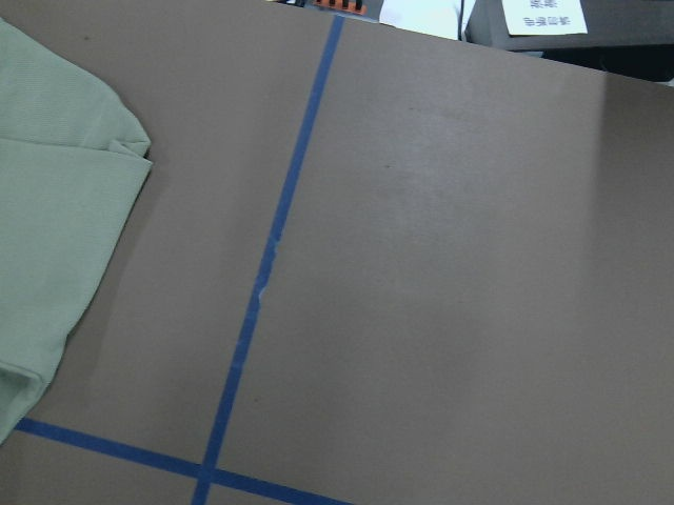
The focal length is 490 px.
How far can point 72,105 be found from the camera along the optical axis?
42.3 cm

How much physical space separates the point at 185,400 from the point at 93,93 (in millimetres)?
277

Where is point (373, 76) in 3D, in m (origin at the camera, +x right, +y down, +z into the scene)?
(0.031, -0.156, 0.435)

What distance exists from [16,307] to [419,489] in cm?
33.4

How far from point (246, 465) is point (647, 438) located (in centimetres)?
29.6

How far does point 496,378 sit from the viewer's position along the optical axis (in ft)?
1.21

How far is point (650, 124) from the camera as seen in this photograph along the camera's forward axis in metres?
0.43

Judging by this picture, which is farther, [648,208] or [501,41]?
[501,41]

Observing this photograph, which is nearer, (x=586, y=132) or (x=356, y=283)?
(x=356, y=283)

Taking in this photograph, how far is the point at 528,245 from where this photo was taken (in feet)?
1.30

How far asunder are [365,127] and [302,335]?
0.607ft

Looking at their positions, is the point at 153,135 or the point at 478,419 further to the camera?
the point at 153,135

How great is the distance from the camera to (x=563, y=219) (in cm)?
40.3

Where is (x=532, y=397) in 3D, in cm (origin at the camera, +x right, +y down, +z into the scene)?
(14.6, 11.0, 36.7)

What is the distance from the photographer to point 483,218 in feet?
1.32

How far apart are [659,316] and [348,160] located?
0.28 m

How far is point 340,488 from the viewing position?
348 millimetres

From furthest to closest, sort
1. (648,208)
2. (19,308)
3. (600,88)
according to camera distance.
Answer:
(600,88)
(648,208)
(19,308)

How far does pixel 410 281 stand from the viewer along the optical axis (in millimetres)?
388

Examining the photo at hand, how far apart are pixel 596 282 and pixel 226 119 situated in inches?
13.21

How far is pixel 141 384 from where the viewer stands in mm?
364

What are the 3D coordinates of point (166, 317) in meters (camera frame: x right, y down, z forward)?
(-0.133, 0.051, 0.377)

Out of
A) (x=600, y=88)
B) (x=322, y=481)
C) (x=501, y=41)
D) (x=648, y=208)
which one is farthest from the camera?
(x=501, y=41)
